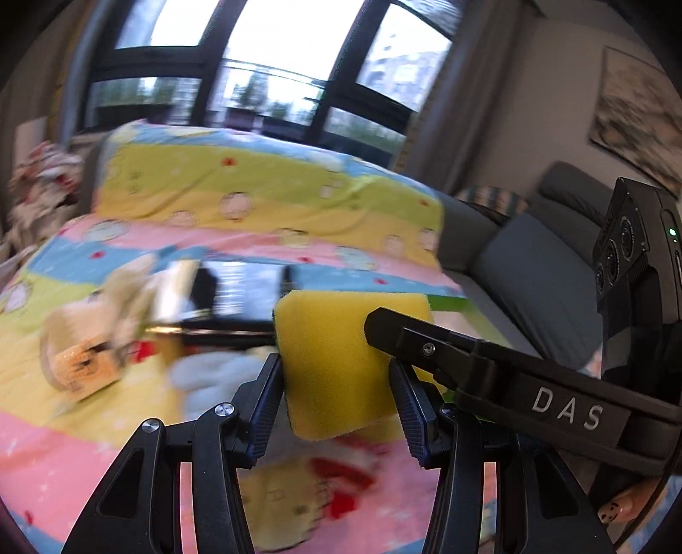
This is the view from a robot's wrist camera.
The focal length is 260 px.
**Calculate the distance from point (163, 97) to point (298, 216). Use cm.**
Approximately 100.1 centimetres

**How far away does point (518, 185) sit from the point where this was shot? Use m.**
Approximately 1.047 metres

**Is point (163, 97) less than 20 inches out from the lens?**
No

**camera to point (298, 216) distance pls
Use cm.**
Approximately 61.0 centimetres

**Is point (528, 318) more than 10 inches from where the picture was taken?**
Yes

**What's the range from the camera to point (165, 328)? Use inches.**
Approximately 7.3 inches

